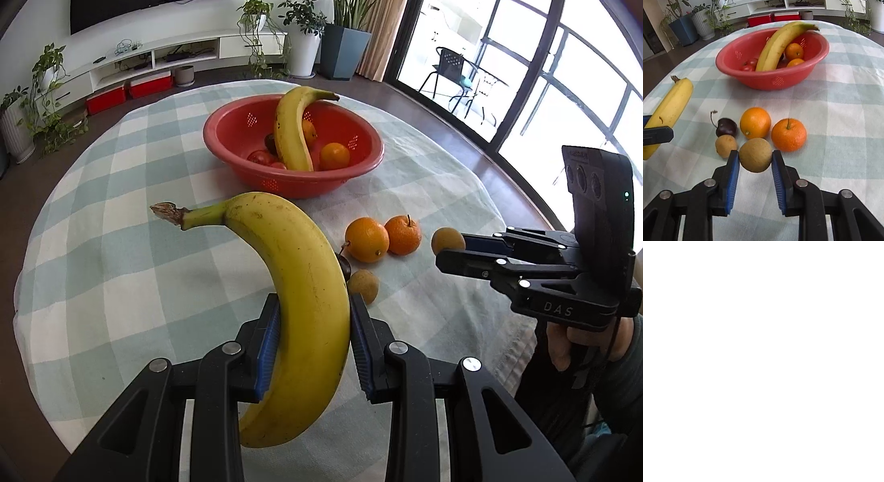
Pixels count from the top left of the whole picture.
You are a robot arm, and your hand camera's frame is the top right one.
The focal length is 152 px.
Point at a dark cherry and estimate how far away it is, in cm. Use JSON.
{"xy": [726, 127], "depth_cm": 19.3}
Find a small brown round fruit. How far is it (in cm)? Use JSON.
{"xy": [755, 158], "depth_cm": 10.8}
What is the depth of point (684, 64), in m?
0.43
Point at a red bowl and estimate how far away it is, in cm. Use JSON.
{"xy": [774, 83], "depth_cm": 21.3}
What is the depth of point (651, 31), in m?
2.18
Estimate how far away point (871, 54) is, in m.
0.25
